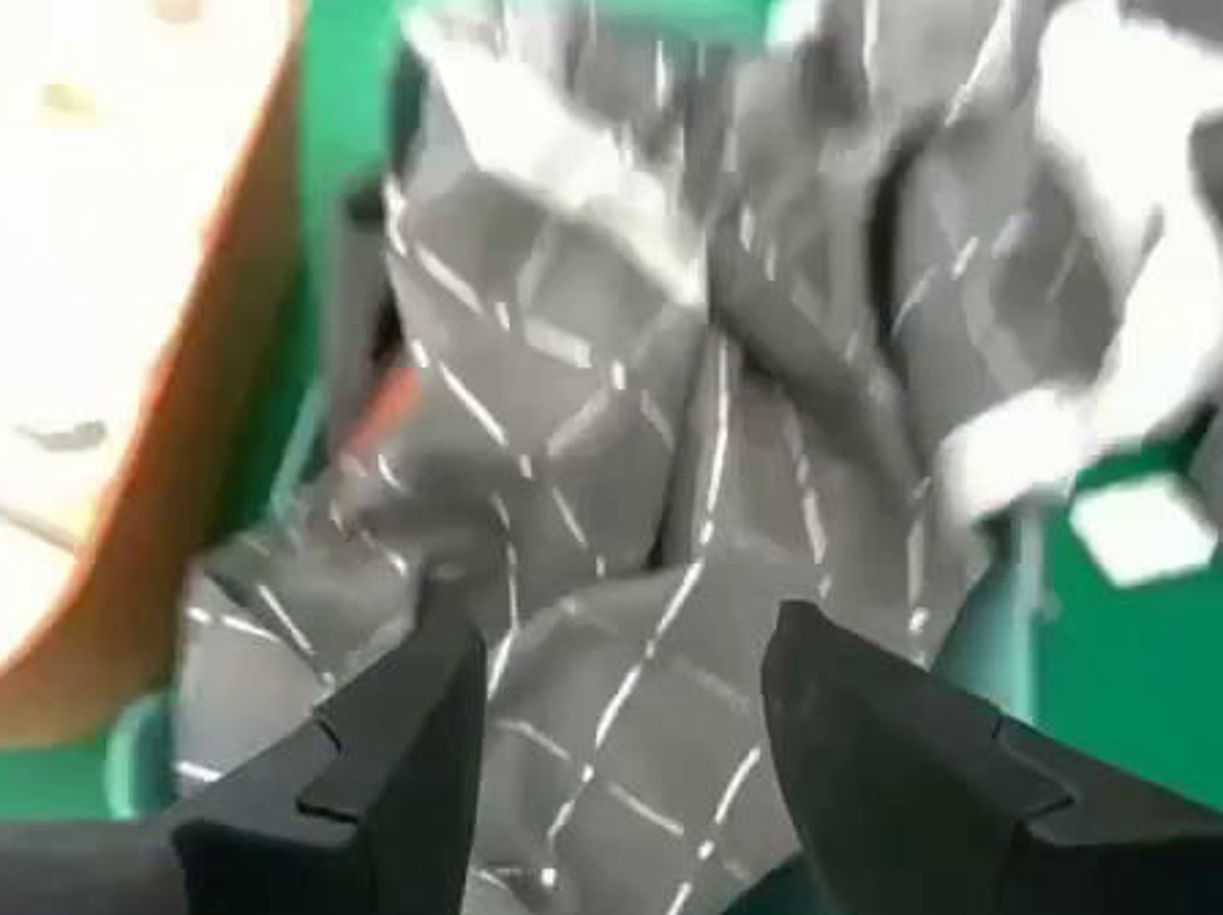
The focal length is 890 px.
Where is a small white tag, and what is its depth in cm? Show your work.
Position in the image: (1139, 524)
Edge pixels: (1133, 480), (1155, 578)
Span in pixels = sqrt((1155 - 1133)^2 + (578 - 480)^2) = 100 px
Actual span ≈ 4.1 cm
Distance = focal length * actual span / span in pixels = 890 * 4.1 / 100 = 36.5 cm
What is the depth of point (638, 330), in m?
0.211
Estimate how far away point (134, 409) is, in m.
0.225
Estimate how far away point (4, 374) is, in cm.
21.3
